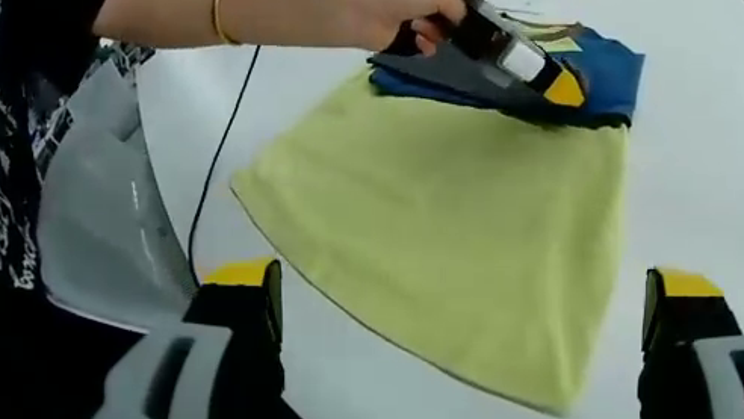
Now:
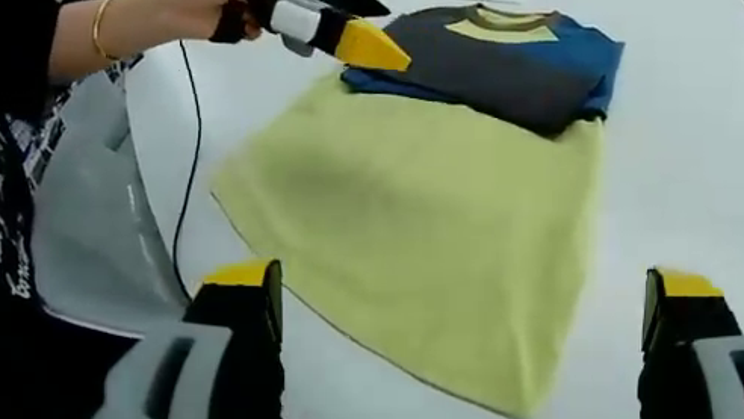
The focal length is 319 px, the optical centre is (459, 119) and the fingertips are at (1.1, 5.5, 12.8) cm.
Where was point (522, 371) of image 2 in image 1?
[560, 367]
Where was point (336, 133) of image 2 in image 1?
[365, 134]
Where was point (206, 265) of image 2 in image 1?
[216, 262]
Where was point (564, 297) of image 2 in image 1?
[598, 295]
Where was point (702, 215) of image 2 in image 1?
[718, 219]
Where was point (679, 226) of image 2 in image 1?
[698, 229]
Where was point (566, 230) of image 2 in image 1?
[597, 232]
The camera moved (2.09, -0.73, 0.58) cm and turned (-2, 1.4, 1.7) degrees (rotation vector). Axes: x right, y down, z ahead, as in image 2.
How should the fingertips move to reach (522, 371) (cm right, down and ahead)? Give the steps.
Match in image 1: (560, 367)
Lens distortion: too large to triangulate
Depth by eye ≈ 13.6 cm
Right of the camera ≈ 3.6 cm
Down from the camera ≈ 14.3 cm
From the fingertips = (right, down, depth) - fingertips = (3.6, 14.3, 13.6) - (1.1, 5.5, 12.8) = (2.5, 8.8, 0.8) cm
Would the fingertips close on that exact spot? no
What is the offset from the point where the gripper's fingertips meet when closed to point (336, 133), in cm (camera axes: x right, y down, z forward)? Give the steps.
Match in image 1: (365, 134)
Lens distortion: too large to triangulate
Depth by eye ≈ 30.3 cm
Right of the camera ≈ -12.4 cm
Down from the camera ≈ 1.5 cm
From the fingertips = (right, down, depth) - fingertips = (-12.4, 1.5, 30.3) - (1.1, 5.5, 12.8) = (-13.5, -4.0, 17.5) cm
Would the fingertips close on that exact spot? no
